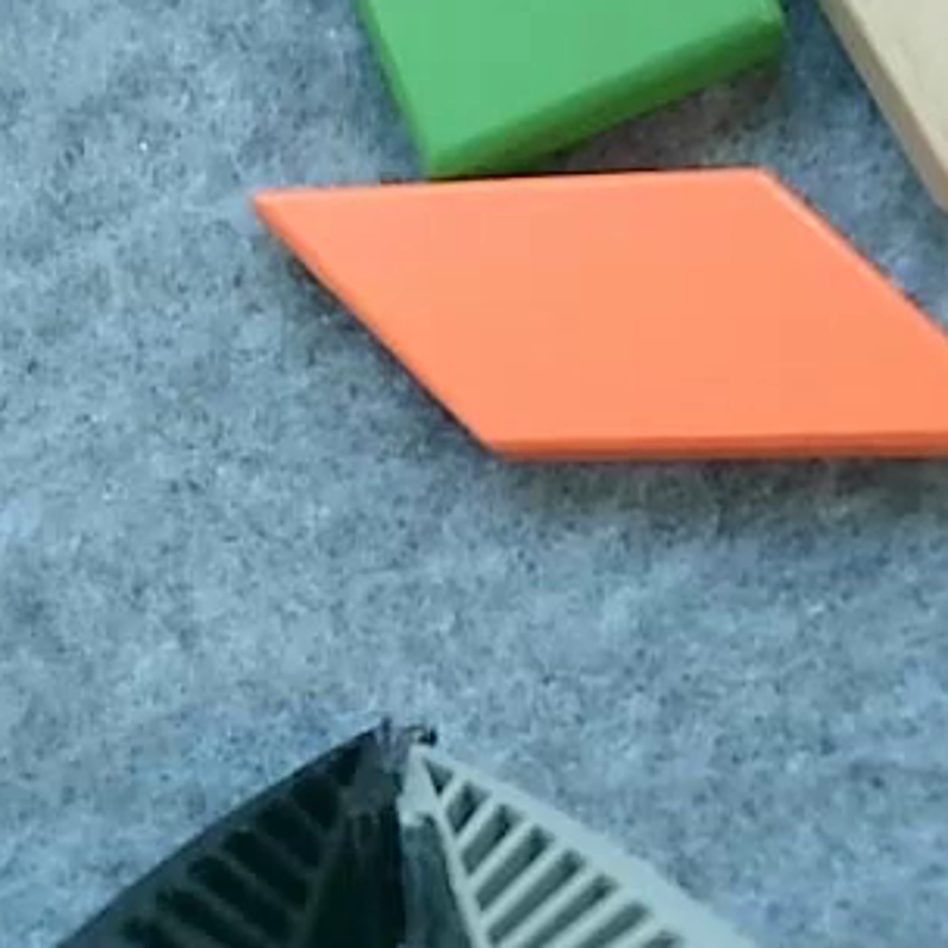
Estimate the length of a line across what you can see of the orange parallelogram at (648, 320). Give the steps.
Real span ≈ 2.5 cm
Opposite edges: (646, 173), (650, 460)
Span in pixels = sqrt((650 - 646)^2 + (460 - 173)^2) = 287 px
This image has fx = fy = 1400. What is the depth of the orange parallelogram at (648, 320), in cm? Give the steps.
Distance from the camera = focal length * real span / span in pixels = 1400 * 2.5 / 287 = 12.2 cm
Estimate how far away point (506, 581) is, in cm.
13.6
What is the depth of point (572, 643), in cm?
13.5
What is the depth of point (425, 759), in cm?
12.7
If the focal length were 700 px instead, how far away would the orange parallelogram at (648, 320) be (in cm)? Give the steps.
Distance from the camera = focal length * real span / span in pixels = 700 * 2.5 / 287 = 6.1 cm
